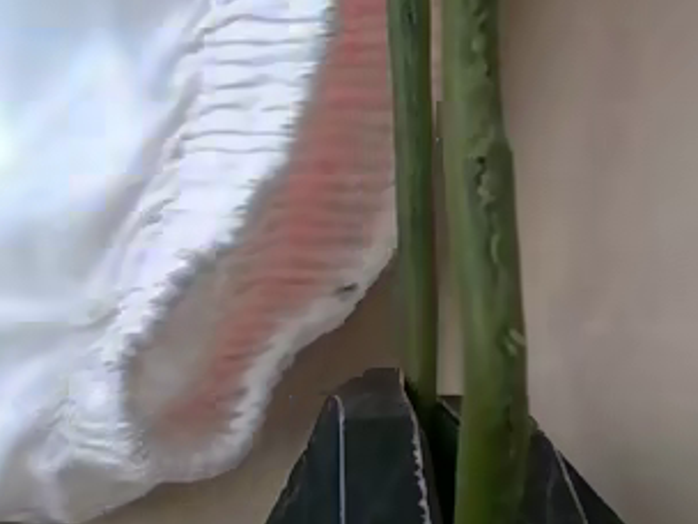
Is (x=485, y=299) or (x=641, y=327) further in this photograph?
(x=641, y=327)

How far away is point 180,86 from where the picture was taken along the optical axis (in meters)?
0.128

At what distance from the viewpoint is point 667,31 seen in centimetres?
11.3

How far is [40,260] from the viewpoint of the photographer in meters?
0.146

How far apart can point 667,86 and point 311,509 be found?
2.89 inches

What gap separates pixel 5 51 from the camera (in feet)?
0.550

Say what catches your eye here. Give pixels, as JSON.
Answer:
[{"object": "green wire", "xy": [483, 267]}]

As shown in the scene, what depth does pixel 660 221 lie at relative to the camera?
10.9 centimetres

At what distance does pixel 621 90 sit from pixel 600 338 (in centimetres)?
3.1

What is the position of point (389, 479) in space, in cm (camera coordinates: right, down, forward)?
(0.3, 1.6, 6.7)

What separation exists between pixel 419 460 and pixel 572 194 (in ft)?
0.183

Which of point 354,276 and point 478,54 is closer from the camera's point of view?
point 478,54

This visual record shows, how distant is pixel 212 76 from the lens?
4.70 inches

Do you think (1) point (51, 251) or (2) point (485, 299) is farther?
(1) point (51, 251)

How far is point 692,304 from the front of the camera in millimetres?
104

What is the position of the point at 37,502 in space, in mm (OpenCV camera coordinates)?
(-48, 37, 136)

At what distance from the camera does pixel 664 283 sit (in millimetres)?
106
